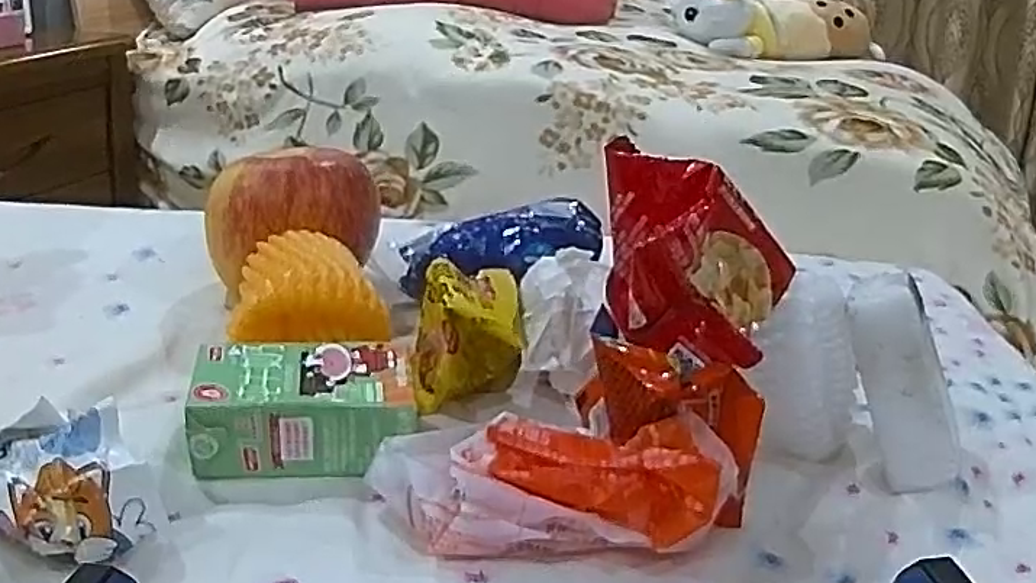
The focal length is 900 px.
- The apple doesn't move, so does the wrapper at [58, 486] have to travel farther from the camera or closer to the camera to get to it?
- Farther.
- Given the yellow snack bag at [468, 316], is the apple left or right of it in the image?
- Left.
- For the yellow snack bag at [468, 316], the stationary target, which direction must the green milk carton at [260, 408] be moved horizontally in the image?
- Right.
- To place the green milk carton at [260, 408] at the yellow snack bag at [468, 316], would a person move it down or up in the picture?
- Up.
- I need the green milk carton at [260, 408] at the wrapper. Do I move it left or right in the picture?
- Left.
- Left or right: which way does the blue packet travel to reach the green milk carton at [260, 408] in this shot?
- Left.
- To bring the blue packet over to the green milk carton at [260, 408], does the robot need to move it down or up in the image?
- Down.
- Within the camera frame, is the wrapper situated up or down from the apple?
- Down.
